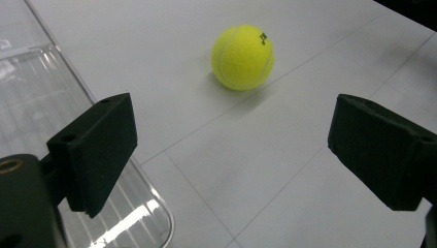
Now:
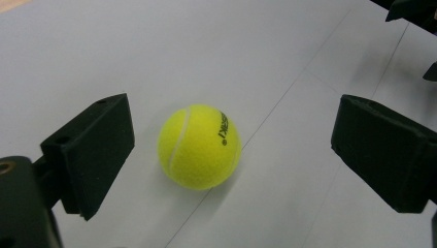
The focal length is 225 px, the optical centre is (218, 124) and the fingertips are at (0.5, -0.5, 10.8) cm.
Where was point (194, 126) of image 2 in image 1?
[241, 31]
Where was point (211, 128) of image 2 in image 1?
[255, 32]
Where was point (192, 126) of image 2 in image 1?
[239, 31]
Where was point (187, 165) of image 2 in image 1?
[234, 52]
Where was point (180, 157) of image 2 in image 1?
[230, 46]
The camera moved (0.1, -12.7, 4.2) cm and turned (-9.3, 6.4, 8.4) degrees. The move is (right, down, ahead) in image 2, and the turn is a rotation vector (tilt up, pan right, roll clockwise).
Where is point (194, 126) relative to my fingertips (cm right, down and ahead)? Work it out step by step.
Match in image 1: (241, 31)
Lens distortion: small
Without the rotation = (241, 31) rotated by (9.3, -6.4, -8.4) degrees = (199, -16)
Shift in y = -16 - 126 = -142 px
Pixels from centre = -16 - 124 = -140 px
Depth = (focal length · move down - pixels from centre · move ahead) / shift = (225 · (-12.7) - (-140) · 4.2) / (-142) = (-2857.5 - (-588)) / (-142) = -2269.5 / (-142) = 16.0 cm
Right of the camera = (x - centre x) · depth / focal length = (194 - 218) · 16.0 / 225 = -1.7 cm
Down from the camera = (y - centre y) · depth / focal length = (126 - 124) · 16.0 / 225 = 0.1 cm
Offset = (right, down, depth) - fingertips = (-1.7, 0.1, 16.0) - (0.5, -0.5, 10.8) = (-2.2, 0.6, 5.2) cm
Is that point where the fingertips would close? no
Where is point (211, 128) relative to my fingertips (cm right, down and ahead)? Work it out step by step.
Match in image 1: (255, 32)
Lens distortion: small
Without the rotation = (255, 32) rotated by (9.3, -6.4, -8.4) degrees = (214, -16)
Shift in y = -16 - 128 = -144 px
Pixels from centre = -16 - 124 = -140 px
Depth = (focal length · move down - pixels from centre · move ahead) / shift = (225 · (-12.7) - (-140) · 4.2) / (-144) = (-2857.5 - (-588)) / (-144) = -2269.5 / (-144) = 15.8 cm
Right of the camera = (x - centre x) · depth / focal length = (211 - 218) · 15.8 / 225 = -0.5 cm
Down from the camera = (y - centre y) · depth / focal length = (128 - 124) · 15.8 / 225 = 0.3 cm
Offset = (right, down, depth) - fingertips = (-0.5, 0.3, 15.8) - (0.5, -0.5, 10.8) = (-1.0, 0.8, 5.0) cm
Is that point where the fingertips would close? no
